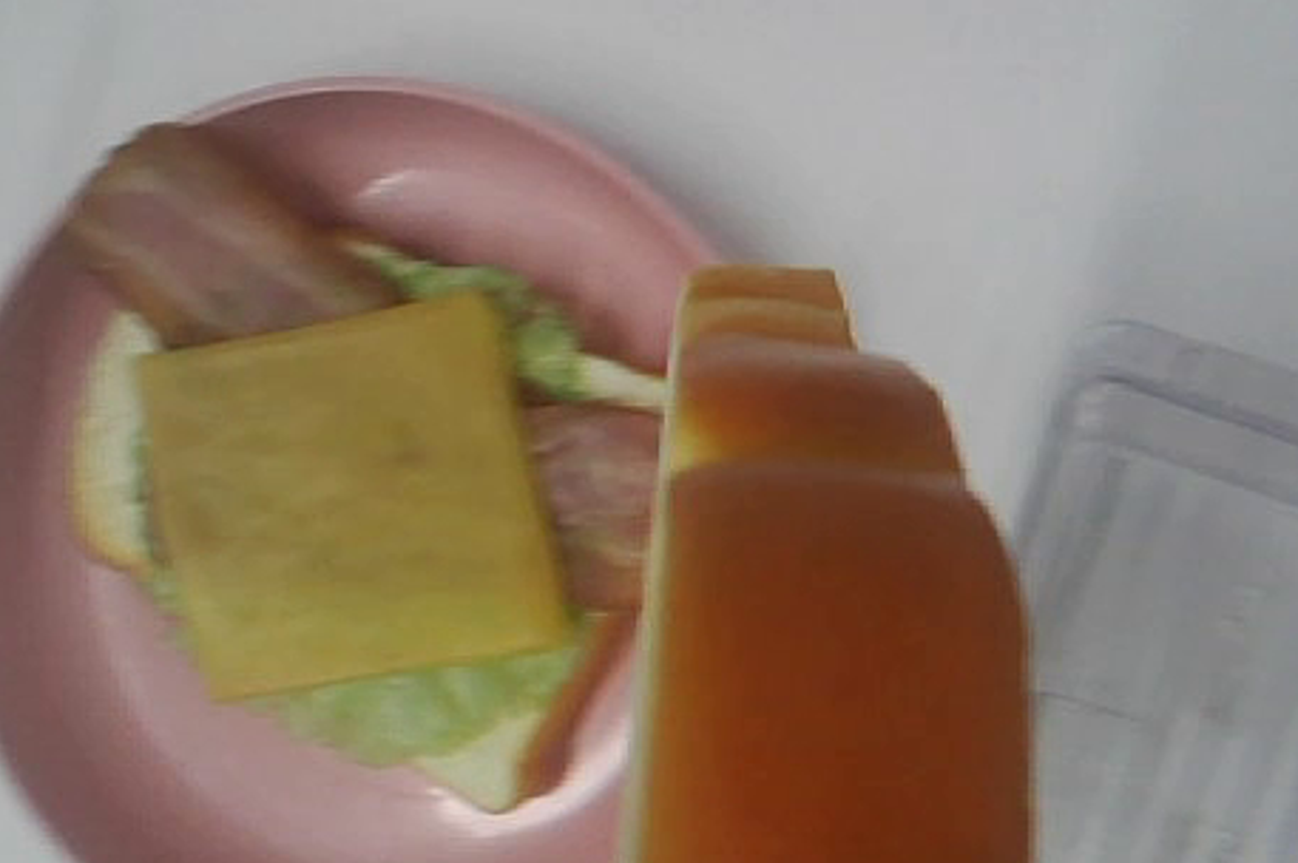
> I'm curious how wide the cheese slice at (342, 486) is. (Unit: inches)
about 3.4 inches
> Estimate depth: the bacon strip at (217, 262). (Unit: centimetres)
about 31.6 centimetres
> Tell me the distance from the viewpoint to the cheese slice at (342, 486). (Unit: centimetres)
about 31.2 centimetres
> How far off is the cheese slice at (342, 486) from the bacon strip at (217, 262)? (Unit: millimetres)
about 58 millimetres
